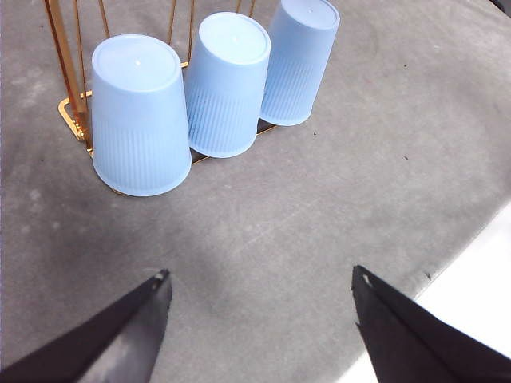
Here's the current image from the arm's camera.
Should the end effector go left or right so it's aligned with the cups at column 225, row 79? Left
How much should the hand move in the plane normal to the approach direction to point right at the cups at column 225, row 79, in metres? 0.029 metres left, 0.055 metres up
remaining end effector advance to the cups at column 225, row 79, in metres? 0.185 metres
